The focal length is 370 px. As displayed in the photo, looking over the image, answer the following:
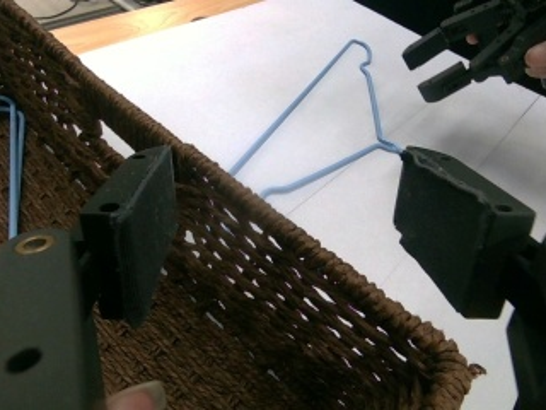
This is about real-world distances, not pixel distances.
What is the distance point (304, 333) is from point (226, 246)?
58 mm

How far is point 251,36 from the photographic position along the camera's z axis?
1.599 ft

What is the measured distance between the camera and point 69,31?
45.5 centimetres

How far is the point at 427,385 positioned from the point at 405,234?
0.058 m

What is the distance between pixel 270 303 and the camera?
0.184 meters

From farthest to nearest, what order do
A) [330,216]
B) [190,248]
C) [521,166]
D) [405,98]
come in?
[405,98], [521,166], [330,216], [190,248]

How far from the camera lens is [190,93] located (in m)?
0.387

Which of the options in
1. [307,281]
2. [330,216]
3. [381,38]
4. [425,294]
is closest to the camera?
[307,281]

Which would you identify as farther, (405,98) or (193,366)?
(405,98)

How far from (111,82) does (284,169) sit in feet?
0.665

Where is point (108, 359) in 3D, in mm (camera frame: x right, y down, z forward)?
(-96, 90, 210)

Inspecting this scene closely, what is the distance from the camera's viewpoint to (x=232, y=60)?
44.3cm

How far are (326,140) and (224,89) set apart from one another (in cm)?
12.6

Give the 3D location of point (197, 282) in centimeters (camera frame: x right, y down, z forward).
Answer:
(-4.8, 4.9, 23.3)

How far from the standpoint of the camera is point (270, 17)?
0.534 m

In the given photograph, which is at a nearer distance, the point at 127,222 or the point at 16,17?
the point at 127,222

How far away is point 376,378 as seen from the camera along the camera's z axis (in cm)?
15.8

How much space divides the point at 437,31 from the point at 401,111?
10.0 cm

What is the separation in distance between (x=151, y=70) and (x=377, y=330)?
0.365 metres

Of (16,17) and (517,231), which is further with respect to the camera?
(16,17)

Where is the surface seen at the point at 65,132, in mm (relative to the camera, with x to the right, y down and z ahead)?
(-145, -51, 252)

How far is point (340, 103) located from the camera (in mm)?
426

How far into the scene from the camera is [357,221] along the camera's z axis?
0.317 m
